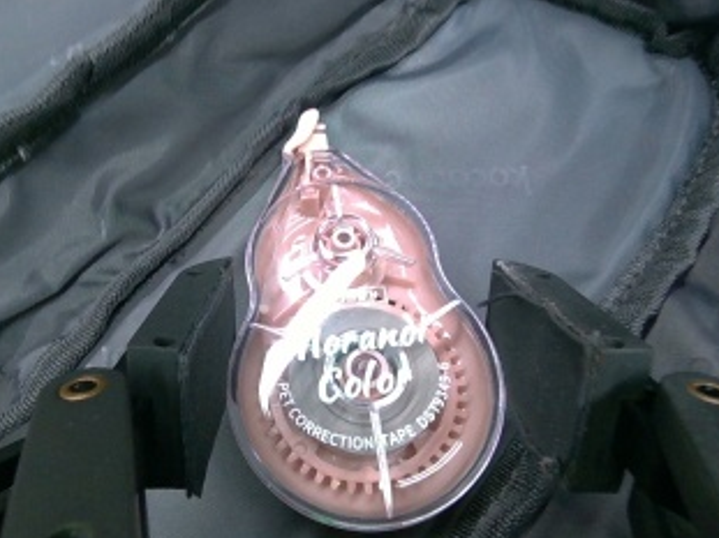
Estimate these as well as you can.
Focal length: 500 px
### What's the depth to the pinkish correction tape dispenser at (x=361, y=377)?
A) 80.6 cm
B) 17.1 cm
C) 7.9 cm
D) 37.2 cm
C)

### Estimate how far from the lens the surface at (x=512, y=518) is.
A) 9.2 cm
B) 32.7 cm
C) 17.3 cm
A)

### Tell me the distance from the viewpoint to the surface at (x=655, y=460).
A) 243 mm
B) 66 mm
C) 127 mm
B)

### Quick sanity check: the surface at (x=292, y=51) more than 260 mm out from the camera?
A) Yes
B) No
B)

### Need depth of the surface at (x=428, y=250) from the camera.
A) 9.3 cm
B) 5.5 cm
A)

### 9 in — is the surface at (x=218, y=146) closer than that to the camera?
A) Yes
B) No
A)

